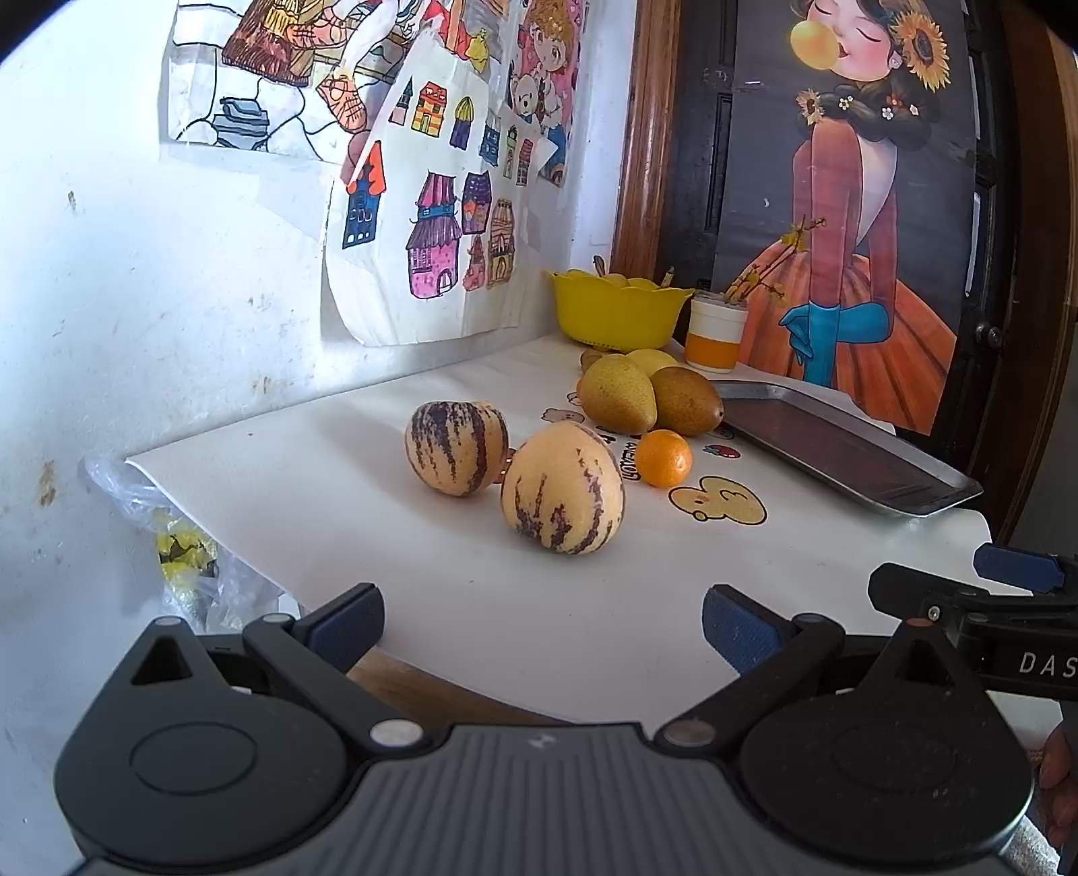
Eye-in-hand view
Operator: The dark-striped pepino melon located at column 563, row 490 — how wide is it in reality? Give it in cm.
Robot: 5.0 cm.
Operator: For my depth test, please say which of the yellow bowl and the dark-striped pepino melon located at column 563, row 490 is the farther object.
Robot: The yellow bowl.
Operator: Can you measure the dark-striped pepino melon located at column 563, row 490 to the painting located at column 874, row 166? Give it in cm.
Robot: 106.8 cm.
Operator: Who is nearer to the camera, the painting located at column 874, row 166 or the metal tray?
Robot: The metal tray.
